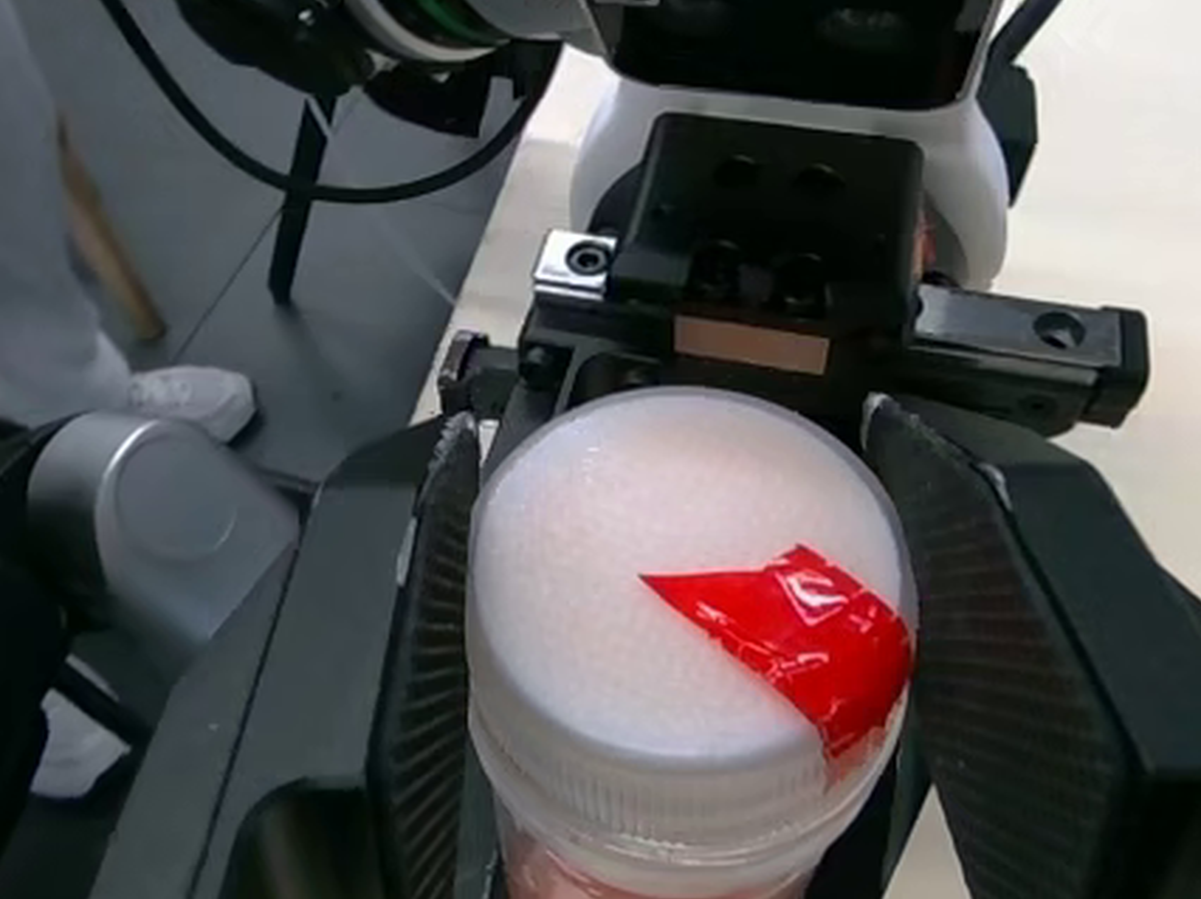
Can I get the width of the cap near x=678, y=736?

0.033 m

Give me the depth of the cap near x=678, y=736.

0.076 m

